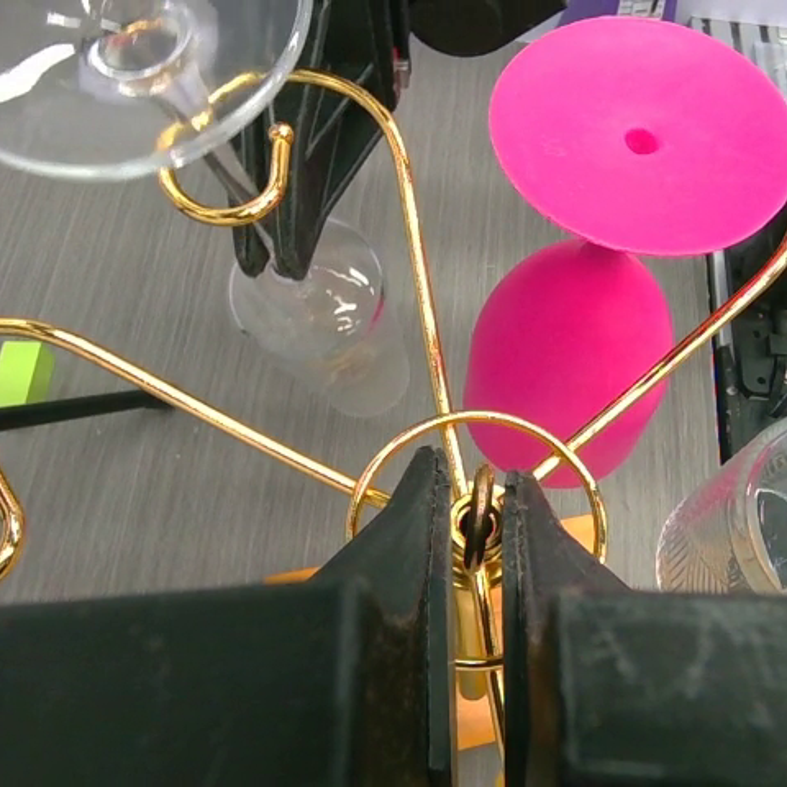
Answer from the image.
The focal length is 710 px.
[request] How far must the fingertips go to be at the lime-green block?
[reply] roughly 44.5 centimeters
